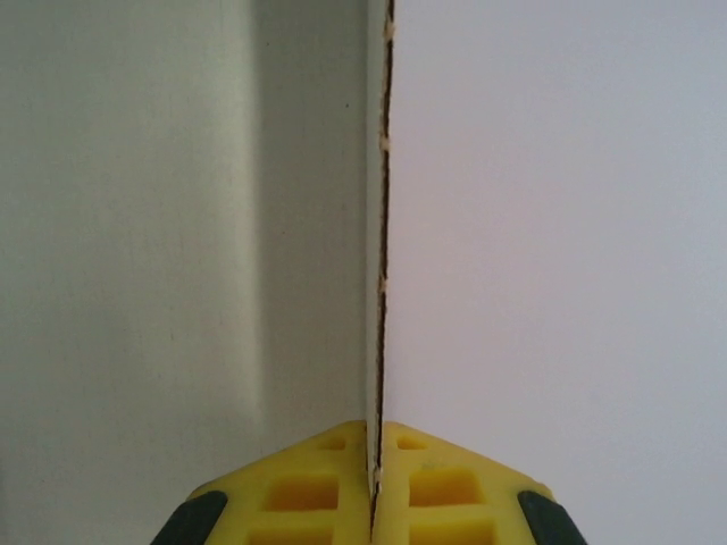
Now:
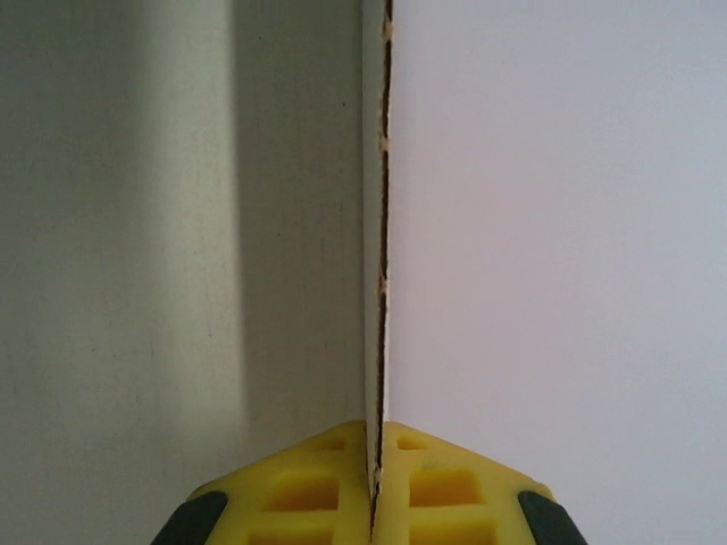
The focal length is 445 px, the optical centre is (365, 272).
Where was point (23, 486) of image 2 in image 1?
out of view
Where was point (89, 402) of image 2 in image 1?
out of view
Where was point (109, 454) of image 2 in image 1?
out of view
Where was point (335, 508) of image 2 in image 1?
on the gripper
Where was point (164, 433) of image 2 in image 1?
out of view
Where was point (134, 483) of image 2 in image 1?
out of view
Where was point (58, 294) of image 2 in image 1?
out of view
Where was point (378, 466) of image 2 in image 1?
on the gripper
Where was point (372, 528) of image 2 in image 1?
on the gripper
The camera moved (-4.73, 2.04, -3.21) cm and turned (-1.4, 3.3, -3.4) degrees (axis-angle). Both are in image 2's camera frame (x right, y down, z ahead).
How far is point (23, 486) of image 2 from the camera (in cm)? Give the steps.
Match in image 1: out of view, so can't triangulate
Estimated depth ≈ 11.1 cm
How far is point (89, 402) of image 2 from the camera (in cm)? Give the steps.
Match in image 1: out of view, so can't triangulate
Estimated depth ≈ 11.1 cm
